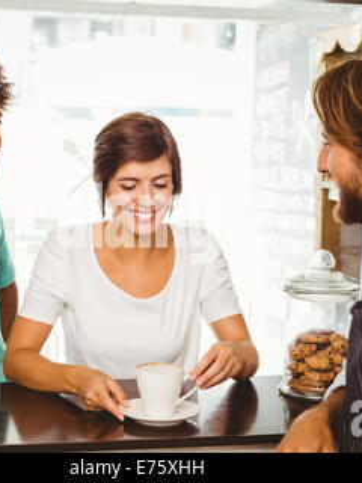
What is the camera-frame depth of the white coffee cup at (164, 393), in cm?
132.6
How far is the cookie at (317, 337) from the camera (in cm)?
155.1
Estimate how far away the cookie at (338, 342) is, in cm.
153.1
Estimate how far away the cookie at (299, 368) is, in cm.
155.4
